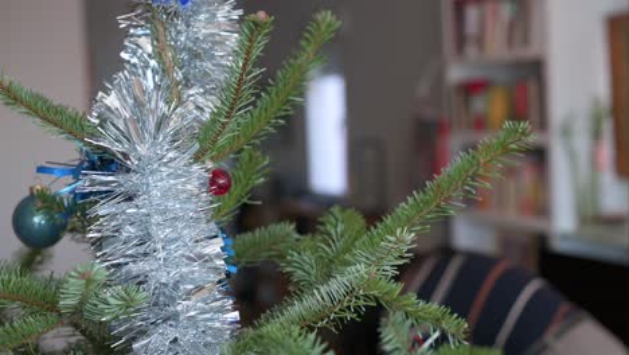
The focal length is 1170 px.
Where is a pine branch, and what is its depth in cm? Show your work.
Location: (445, 190)
Edges: (335, 269), (530, 129)
Size in pixels = √((530 - 335)² + (269 - 129)²) = 240 px
Physical size ≈ 21.5 cm
Depth = focal length · physical size / size in pixels = 1170 · 21.5 / 240 = 104.8 cm
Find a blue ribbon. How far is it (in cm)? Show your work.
Location: (78, 171)
Edges: (36, 172), (116, 162)
Size in pixels = √((116 - 36)² + (172 - 162)²) = 81 px
Physical size ≈ 7.5 cm
Depth = focal length · physical size / size in pixels = 1170 · 7.5 / 81 = 108.3 cm
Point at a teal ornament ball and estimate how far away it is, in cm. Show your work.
Location: (36, 225)
Edges: (15, 210), (58, 241)
Size in pixels = √((58 - 15)² + (241 - 210)²) = 53 px
Physical size ≈ 5.1 cm
Depth = focal length · physical size / size in pixels = 1170 · 5.1 / 53 = 112.6 cm
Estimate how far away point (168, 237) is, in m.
1.05
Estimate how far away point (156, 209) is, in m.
1.04
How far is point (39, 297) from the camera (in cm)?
102.5
